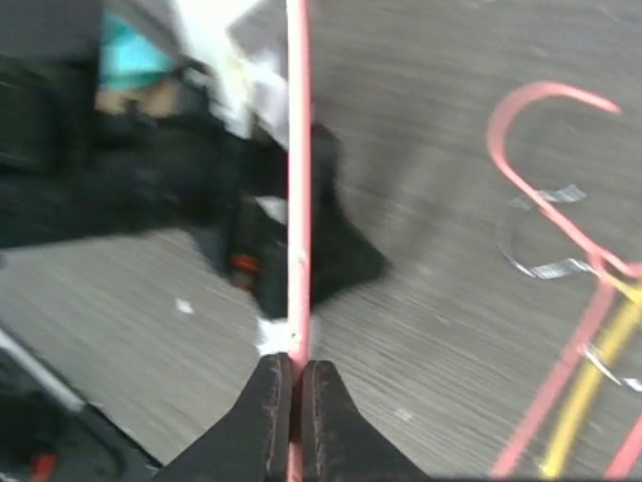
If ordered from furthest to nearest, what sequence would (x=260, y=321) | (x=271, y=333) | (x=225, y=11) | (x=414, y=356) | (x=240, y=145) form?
(x=260, y=321)
(x=271, y=333)
(x=414, y=356)
(x=240, y=145)
(x=225, y=11)

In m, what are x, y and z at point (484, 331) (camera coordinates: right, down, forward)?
(0.090, 0.051, 0.367)

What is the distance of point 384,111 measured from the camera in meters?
0.453

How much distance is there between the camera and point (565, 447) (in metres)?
0.324

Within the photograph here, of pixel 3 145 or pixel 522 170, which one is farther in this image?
pixel 522 170

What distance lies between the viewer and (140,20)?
38.7cm

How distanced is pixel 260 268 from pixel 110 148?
0.303ft

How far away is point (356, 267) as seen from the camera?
1.200 feet

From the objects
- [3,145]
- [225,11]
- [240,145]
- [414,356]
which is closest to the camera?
[3,145]

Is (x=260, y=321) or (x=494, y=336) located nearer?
(x=494, y=336)

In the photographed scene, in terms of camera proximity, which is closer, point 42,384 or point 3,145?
point 3,145

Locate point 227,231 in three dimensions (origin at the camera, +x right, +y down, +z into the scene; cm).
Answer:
(-4.6, -0.4, 32.6)

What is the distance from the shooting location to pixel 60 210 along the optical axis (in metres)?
0.285

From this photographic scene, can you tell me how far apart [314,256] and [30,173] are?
0.142 meters

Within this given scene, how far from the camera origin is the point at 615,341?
33.0cm

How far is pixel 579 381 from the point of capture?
13.13 inches

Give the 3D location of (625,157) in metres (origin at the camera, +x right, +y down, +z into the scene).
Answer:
(0.163, -0.044, 0.362)

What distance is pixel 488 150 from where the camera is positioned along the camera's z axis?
404 mm

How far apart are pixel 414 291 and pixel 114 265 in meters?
0.262

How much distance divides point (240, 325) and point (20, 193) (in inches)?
8.18

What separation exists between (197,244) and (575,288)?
0.200m

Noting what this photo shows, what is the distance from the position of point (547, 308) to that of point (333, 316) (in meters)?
0.130

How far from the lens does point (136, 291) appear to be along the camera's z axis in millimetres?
513
